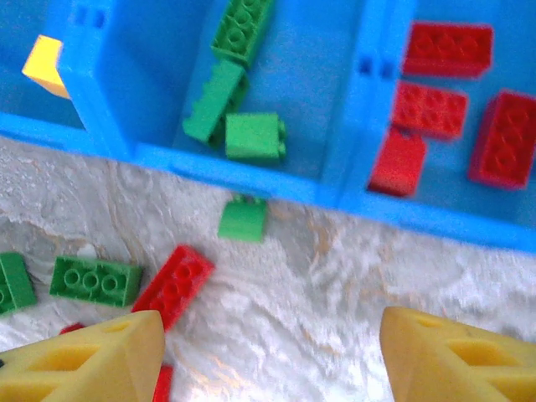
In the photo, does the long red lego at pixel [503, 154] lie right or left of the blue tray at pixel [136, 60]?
Right.
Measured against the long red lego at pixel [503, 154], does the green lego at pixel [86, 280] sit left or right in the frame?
Left.
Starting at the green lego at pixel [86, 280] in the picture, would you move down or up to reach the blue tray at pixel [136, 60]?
Up.
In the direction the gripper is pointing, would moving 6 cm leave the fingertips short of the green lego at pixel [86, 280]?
Yes.
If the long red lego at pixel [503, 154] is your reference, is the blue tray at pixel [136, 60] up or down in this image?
Up.
